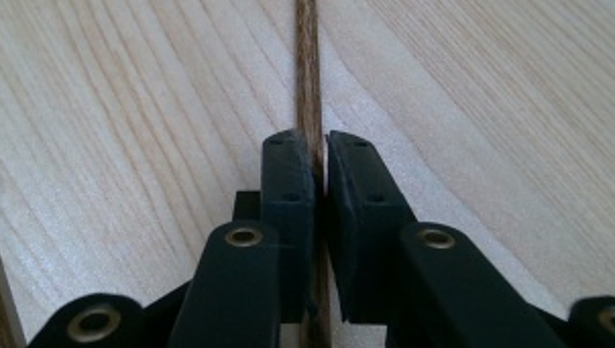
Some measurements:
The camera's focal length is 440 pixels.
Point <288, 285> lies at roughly 3.1 inches from the camera.
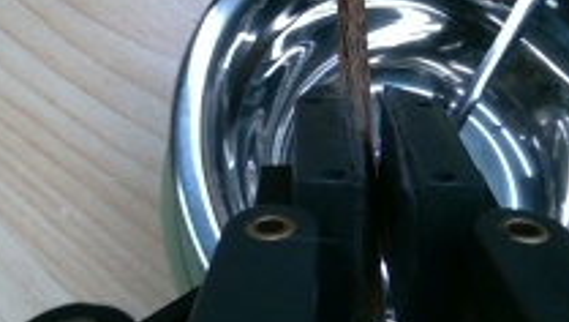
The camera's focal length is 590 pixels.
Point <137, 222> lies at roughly 6.9 inches from the camera.
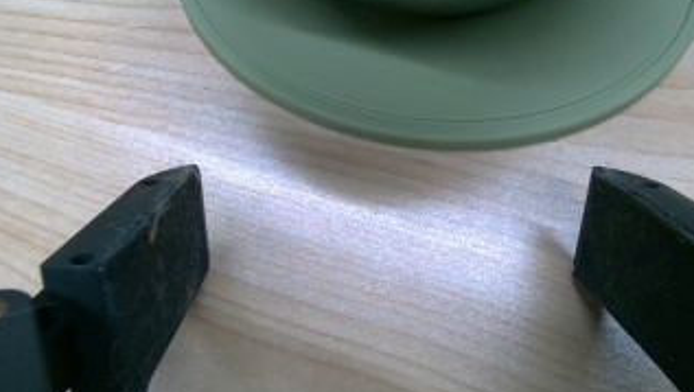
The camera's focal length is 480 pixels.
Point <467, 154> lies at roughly 4.5 inches from the camera.
